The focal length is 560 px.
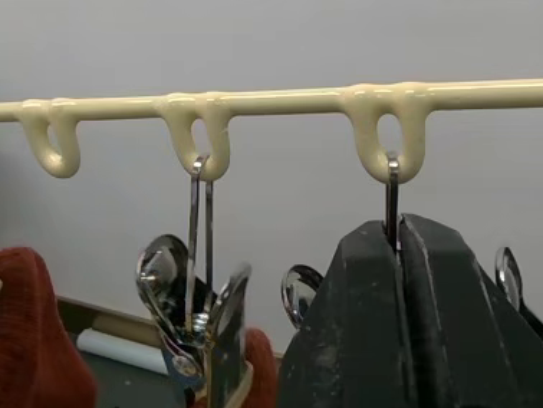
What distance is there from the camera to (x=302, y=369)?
0.218 ft

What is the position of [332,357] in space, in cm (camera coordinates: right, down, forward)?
(0.7, 1.8, 6.6)

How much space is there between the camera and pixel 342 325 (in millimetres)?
69

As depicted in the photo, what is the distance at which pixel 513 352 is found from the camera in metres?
0.065

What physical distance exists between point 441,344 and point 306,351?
16mm

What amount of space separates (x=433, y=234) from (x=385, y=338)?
0.027 meters

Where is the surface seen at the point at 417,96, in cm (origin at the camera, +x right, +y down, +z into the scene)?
(3.1, -2.3, 11.7)

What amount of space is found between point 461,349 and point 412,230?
30 millimetres

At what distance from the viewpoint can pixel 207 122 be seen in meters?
0.148

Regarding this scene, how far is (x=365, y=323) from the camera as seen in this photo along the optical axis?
6.8 centimetres

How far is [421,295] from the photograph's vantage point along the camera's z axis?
2.94 inches

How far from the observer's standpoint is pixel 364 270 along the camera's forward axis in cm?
7.8

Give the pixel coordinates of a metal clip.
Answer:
(391,193)

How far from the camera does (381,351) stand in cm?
6.4
